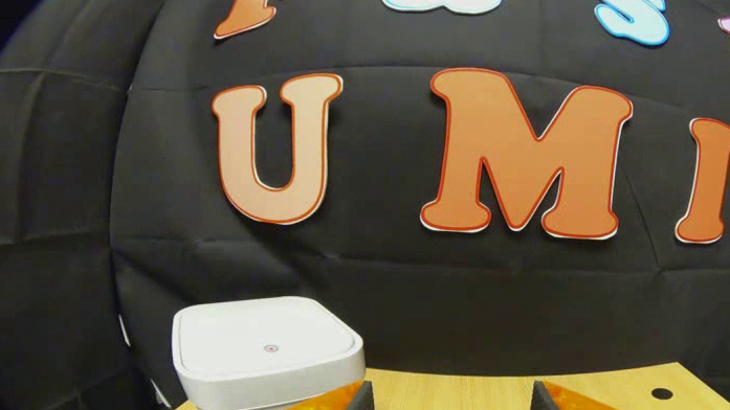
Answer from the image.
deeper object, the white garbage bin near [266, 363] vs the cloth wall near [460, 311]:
the cloth wall
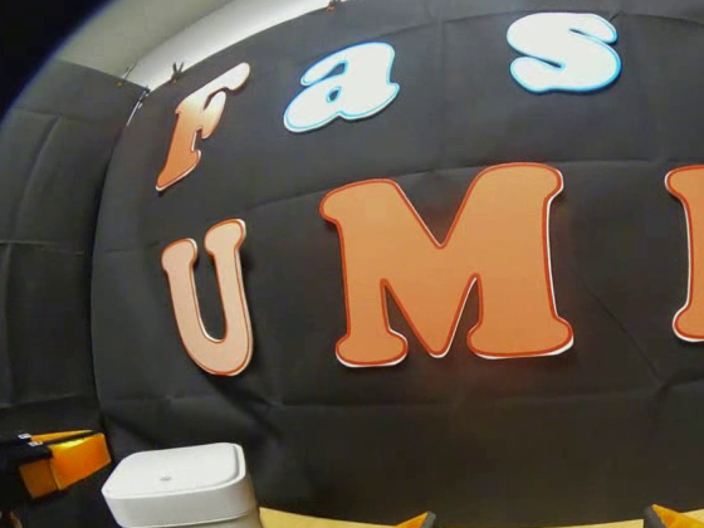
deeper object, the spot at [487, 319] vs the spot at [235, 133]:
the spot at [235, 133]
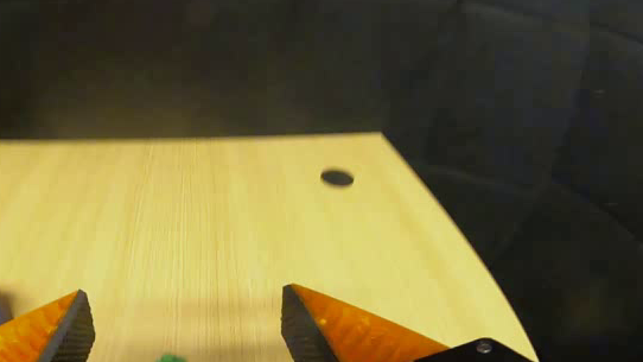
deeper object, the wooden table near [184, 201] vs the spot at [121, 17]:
the wooden table near [184, 201]
